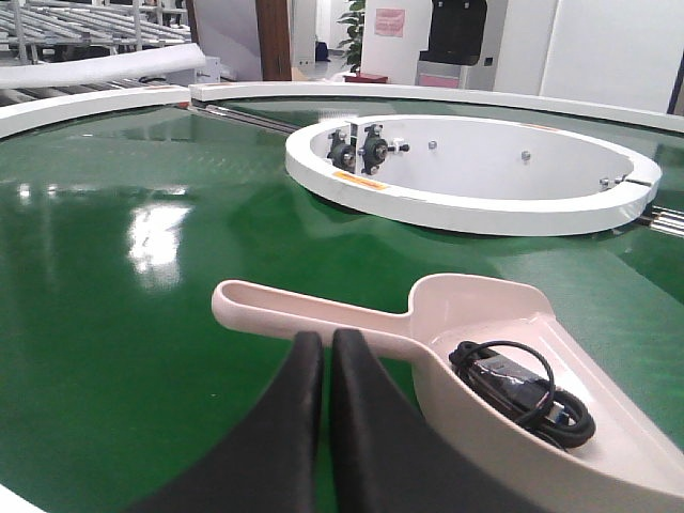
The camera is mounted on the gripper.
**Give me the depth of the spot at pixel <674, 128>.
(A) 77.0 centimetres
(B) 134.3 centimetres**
(B)

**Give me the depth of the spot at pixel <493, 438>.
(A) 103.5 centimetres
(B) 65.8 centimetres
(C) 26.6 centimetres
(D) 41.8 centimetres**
(C)

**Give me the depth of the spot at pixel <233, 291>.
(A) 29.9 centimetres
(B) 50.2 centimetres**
(A)

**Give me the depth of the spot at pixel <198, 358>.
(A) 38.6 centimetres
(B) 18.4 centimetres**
(A)

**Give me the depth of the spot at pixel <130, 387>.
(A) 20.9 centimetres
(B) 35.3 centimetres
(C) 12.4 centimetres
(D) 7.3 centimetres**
(B)

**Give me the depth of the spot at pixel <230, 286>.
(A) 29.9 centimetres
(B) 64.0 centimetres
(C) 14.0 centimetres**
(A)

